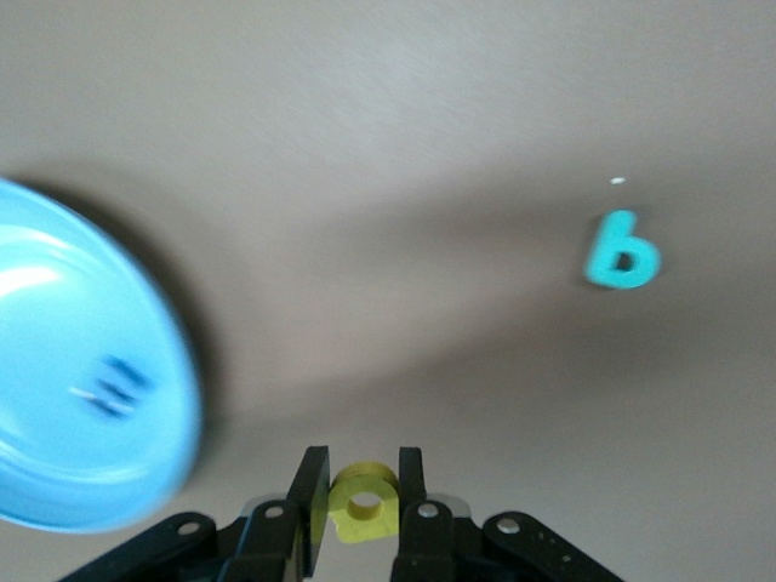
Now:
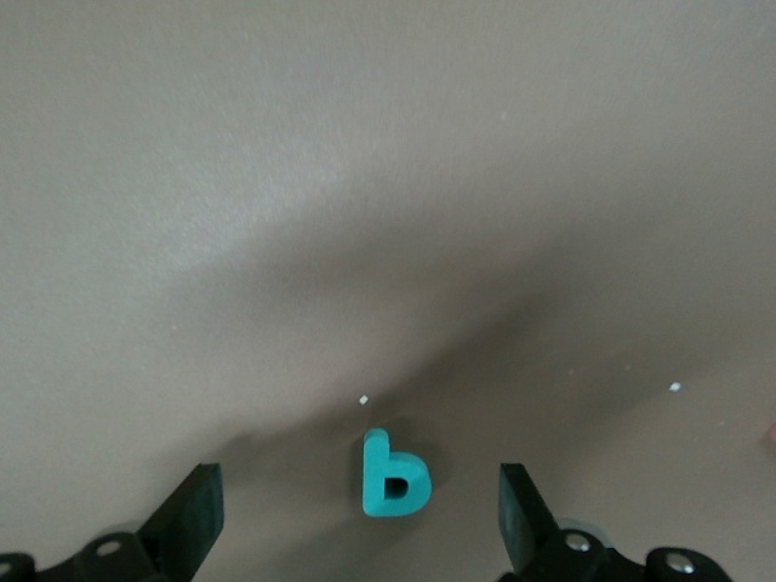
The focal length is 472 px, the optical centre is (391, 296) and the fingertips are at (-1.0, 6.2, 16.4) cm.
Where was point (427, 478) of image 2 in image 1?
[655, 256]
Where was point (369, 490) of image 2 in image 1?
[602, 258]
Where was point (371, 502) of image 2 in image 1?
[601, 269]
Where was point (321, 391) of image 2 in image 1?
[575, 171]
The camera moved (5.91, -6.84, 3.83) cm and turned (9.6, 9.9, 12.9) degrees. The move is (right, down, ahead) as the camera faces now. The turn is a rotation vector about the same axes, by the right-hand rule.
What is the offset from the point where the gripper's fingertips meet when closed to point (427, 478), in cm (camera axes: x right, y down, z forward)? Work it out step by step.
Match in image 1: (655, 256)
Lens distortion: small
Corrected for the turn = (655, 256) rotated by (-9.6, -9.9, -12.9) degrees = (550, 290)
Shift in y = 290 - 478 = -188 px
Pixels from centre = 290 - 296 = -6 px
Depth = (focal length * move down - pixels from centre * move ahead) / shift = (472 * (-6.84) - (-6) * 3.83) / (-188) = (-3228.48 - (-22.98)) / (-188) = -3205.5 / (-188) = 17.1 cm
Right of the camera = (x - centre x) * depth / focal length = (427 - 391) * 17.1 / 472 = 1.3 cm
Down from the camera = (y - centre y) * depth / focal length = (478 - 296) * 17.1 / 472 = 6.6 cm
From the fingertips = (right, down, depth) - fingertips = (1.3, 6.6, 17.1) - (-1.0, 6.2, 16.4) = (2.3, 0.4, 0.7) cm
If I closed now, would that point be between the fingertips? maybe
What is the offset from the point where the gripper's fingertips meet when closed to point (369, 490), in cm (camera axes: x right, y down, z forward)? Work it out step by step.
Match in image 1: (602, 258)
Lens distortion: small
Corrected for the turn = (602, 258) rotated by (-9.6, -9.9, -12.9) degrees = (506, 302)
Shift in y = 302 - 490 = -188 px
Pixels from centre = 302 - 296 = 6 px
Depth = (focal length * move down - pixels from centre * move ahead) / shift = (472 * (-6.84) - 6 * 3.83) / (-188) = (-3228.48 - 22.98) / (-188) = -3251.46 / (-188) = 17.3 cm
Right of the camera = (x - centre x) * depth / focal length = (369 - 391) * 17.3 / 472 = -0.8 cm
Down from the camera = (y - centre y) * depth / focal length = (490 - 296) * 17.3 / 472 = 7.1 cm
From the fingertips = (right, down, depth) - fingertips = (-0.8, 7.1, 17.3) - (-1.0, 6.2, 16.4) = (0.2, 0.9, 0.9) cm
If I closed now, would that point be between the fingertips? maybe
